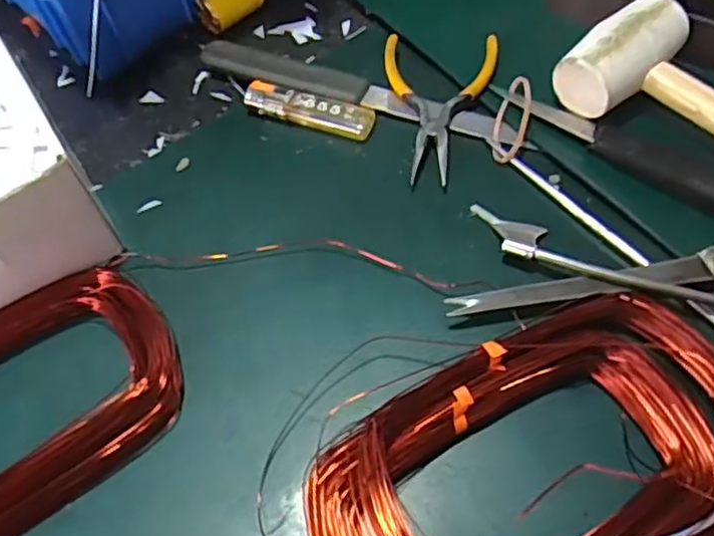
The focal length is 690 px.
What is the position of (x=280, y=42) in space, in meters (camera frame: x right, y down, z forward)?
(-0.056, -0.165, 0.501)

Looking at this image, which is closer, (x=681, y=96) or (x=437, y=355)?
(x=437, y=355)

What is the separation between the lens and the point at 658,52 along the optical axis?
1.315 ft

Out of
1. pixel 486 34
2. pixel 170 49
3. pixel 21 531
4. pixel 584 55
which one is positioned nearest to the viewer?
pixel 21 531

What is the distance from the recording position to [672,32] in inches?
16.03

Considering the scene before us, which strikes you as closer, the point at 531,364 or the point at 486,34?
the point at 531,364

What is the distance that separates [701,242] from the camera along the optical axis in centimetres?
38.2

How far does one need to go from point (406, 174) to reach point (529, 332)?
129mm

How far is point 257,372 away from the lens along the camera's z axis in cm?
34.7

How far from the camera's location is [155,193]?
1.400ft

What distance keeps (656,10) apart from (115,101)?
1.158 feet

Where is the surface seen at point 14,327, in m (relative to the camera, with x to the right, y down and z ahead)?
(-0.186, 0.032, 0.370)

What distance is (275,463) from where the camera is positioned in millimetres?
326

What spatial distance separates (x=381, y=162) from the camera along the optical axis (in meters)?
0.421

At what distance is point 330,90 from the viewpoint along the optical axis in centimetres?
44.6

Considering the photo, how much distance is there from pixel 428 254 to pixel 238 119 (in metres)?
0.168

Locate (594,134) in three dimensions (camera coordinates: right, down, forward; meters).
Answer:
(0.140, -0.079, 0.407)

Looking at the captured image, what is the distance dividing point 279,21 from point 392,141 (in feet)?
0.523

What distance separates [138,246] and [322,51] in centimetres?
19.5

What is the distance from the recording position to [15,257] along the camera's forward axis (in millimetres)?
352

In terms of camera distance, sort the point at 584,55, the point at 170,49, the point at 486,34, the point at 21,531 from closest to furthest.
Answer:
the point at 21,531 → the point at 584,55 → the point at 486,34 → the point at 170,49

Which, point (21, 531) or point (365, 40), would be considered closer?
point (21, 531)

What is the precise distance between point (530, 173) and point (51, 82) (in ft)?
1.130
